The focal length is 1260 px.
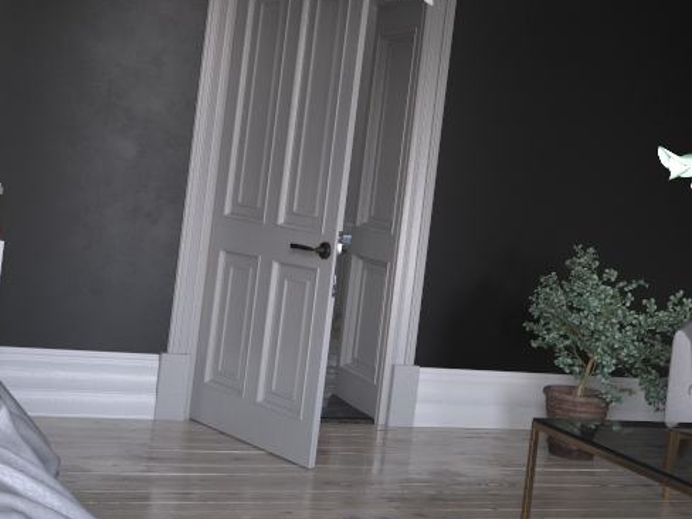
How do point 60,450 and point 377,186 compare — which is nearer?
point 60,450

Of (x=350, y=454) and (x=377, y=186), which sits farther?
(x=377, y=186)

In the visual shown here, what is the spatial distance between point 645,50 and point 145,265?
3.25 meters

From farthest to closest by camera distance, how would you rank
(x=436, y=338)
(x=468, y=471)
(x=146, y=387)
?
(x=436, y=338) → (x=146, y=387) → (x=468, y=471)

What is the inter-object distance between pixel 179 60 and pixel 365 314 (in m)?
1.93

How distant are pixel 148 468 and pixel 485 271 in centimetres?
249

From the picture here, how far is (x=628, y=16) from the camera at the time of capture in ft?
24.1

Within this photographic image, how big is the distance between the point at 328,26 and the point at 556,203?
2093mm

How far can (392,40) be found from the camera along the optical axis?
7370 mm

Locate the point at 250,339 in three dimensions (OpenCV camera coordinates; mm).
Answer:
(-463, 387, 6186)

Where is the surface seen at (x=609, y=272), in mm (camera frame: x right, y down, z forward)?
(1444, 75, 6849)

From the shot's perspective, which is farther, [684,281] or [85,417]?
[684,281]

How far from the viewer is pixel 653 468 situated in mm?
3774

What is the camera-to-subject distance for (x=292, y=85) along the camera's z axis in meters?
6.01

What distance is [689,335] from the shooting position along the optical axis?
5.97 m

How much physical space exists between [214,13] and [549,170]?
2170 millimetres

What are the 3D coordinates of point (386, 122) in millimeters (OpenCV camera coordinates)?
(237, -804, 7350)

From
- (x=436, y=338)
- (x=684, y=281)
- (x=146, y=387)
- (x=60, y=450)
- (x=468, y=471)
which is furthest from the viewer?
(x=684, y=281)

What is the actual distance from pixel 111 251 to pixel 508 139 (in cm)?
233

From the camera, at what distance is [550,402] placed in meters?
6.64

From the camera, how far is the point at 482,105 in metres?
7.05

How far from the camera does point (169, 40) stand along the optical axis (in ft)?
20.9

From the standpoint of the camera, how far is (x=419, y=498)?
5.45m
